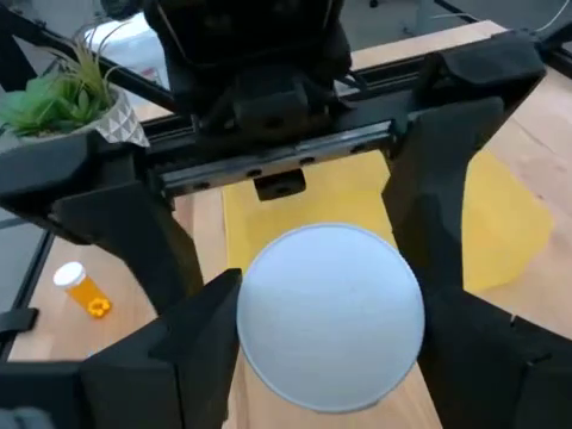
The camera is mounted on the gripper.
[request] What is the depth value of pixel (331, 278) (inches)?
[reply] 3.7 in.
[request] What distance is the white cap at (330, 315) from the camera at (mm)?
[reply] 91 mm.
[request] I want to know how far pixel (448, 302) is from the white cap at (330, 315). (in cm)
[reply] 2.6 cm.
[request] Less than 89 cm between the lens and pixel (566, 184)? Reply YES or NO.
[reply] YES.
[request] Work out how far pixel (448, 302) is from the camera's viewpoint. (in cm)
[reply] 8.2 cm.
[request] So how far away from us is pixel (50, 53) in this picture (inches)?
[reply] 18.5 in.
